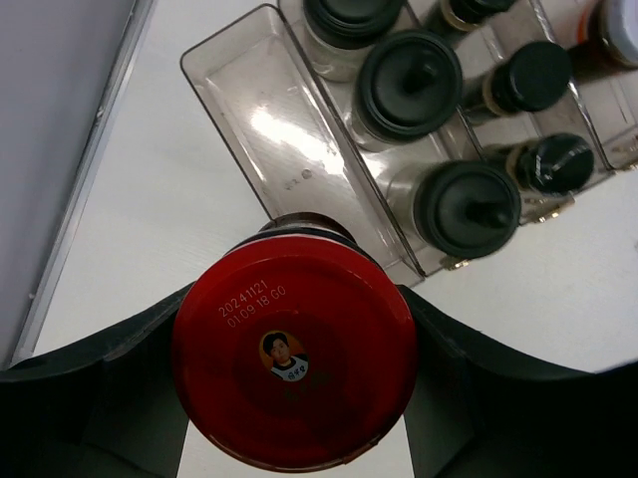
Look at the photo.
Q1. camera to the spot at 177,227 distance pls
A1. Roughly 346 mm from the viewpoint.

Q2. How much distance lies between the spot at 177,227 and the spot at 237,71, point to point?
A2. ~144 mm

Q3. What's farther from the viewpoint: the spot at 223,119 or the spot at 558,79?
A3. The spot at 223,119, I'd say.

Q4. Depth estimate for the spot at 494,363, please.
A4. I'd estimate 71 mm.

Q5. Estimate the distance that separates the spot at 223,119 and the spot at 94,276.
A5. I'd say 185 mm.

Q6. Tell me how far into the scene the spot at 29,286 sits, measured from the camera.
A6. That's 377 mm.

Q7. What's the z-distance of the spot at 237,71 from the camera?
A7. It's roughly 325 mm from the lens.

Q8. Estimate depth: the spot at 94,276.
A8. Looks like 352 mm.

